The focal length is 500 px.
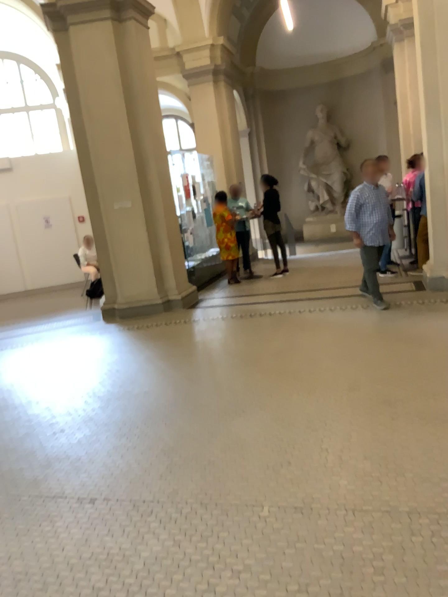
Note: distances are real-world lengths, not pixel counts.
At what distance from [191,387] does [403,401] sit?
1.68m

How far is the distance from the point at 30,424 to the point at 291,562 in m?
2.50

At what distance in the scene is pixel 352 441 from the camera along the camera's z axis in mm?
2910

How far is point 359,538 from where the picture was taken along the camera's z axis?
6.91 feet

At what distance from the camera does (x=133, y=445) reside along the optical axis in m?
3.25

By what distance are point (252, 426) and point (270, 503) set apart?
0.87 meters

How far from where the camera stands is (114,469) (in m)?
2.99

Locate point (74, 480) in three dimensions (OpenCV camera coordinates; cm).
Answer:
(-87, 107, 292)

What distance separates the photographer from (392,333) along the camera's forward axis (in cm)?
476

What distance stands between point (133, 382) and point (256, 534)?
2425 mm

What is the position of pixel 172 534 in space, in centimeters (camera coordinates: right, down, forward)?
(-24, 109, 231)

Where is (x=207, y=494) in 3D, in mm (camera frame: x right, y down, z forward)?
(-88, 1014, 2578)

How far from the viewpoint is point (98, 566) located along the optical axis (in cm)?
217

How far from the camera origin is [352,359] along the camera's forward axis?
14.0ft

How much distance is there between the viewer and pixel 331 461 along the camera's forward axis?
2719 mm

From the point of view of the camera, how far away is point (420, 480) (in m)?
2.45
